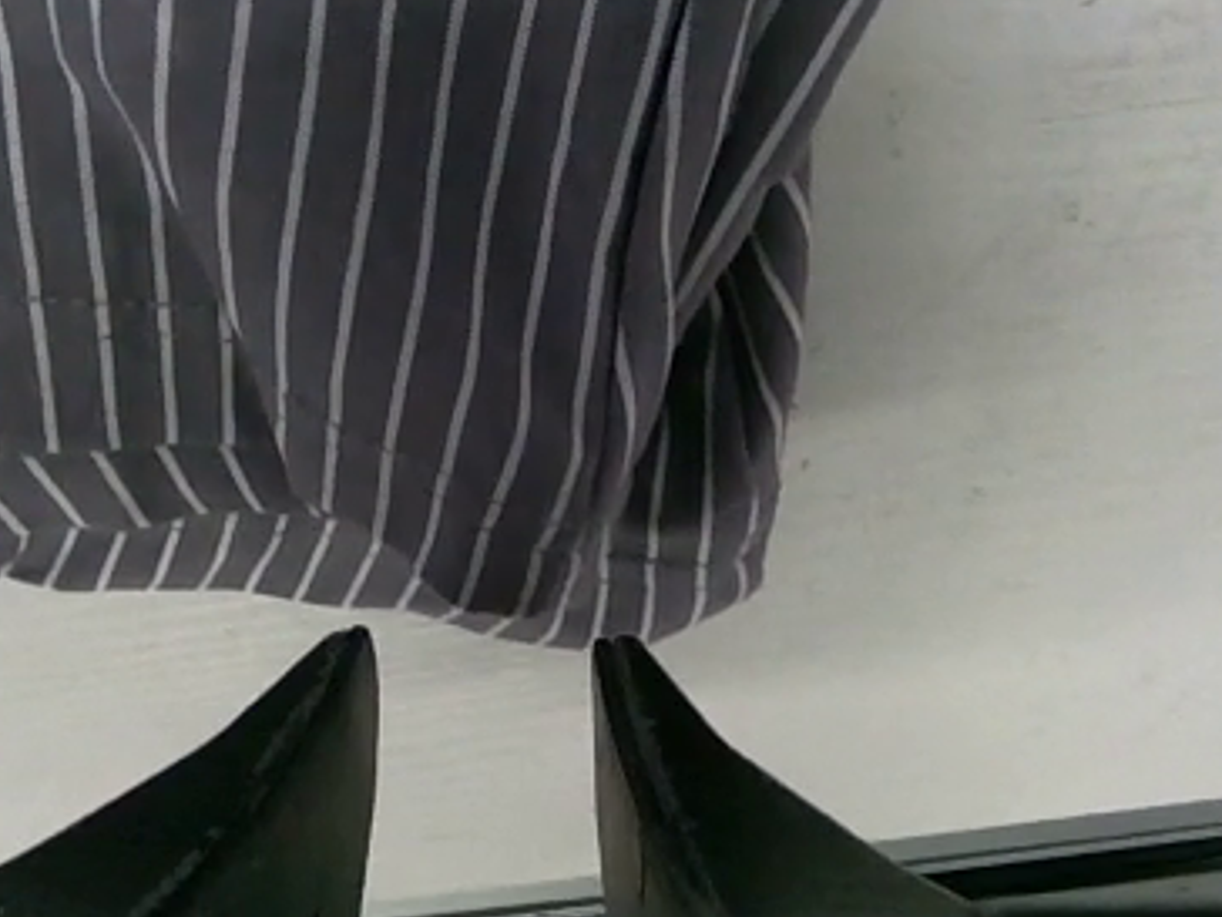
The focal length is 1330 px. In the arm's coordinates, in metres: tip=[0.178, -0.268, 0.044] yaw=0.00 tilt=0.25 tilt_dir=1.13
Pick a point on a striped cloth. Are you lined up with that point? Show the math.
Striped cloth: pixel (75, 136)
Spot straight below the gripper: (480, 570)
Offset right in the image ≈ -0.039 m
Offset up in the image ≈ 0.053 m
Image right, in the arm's axes = (cos(yaw), sin(yaw)) = (cos(0.00), sin(0.00)) = (1.000, 0.000)
Image up, in the arm's axes = (-sin(yaw), cos(yaw)) = (0.000, 1.000)
Move = offset right × image right + offset up × image up = -0.039 × (1.000, 0.000) + 0.053 × (0.000, 1.000) = (-0.039, 0.053) m
Goal = tip + move = (0.178, -0.268) + (-0.039, 0.053) = (0.139, -0.215) m
Distance to move = √((-0.039)² + 0.053²) = 0.066 m
Lined up (within 0.02 m)? 0.066 ≥ 0.02, so no
